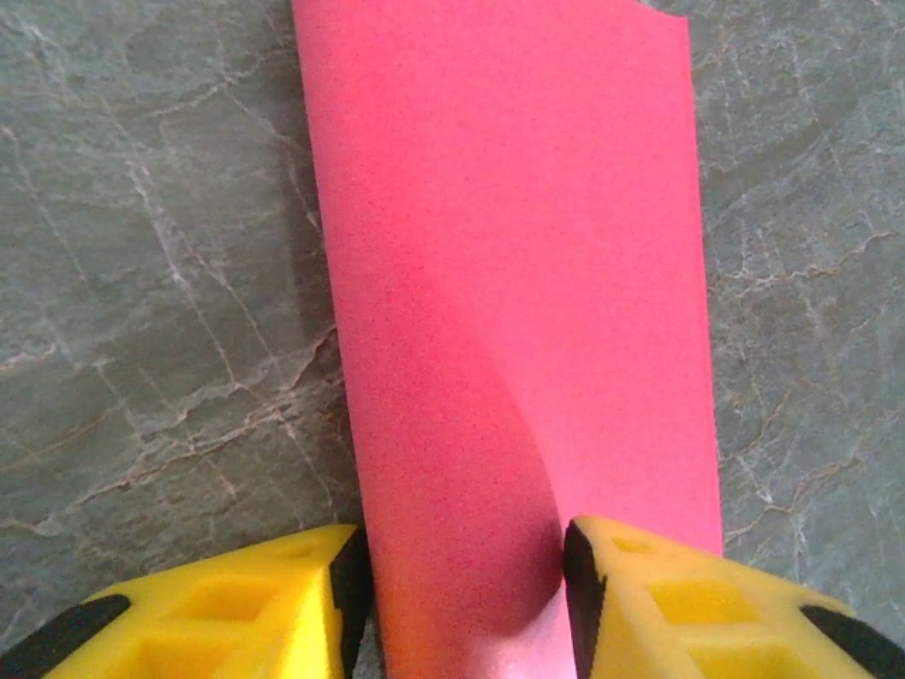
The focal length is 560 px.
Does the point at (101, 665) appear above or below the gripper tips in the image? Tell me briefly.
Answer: In the image, the point at (101, 665) is below the gripper tips.
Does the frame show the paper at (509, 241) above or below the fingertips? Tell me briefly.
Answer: In the frame, the paper at (509, 241) is above the fingertips.
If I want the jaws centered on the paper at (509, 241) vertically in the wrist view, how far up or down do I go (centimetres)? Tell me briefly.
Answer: Target offset 5 centimetres up.
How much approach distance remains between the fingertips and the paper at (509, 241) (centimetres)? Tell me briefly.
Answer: Around 2 centimetres to go.
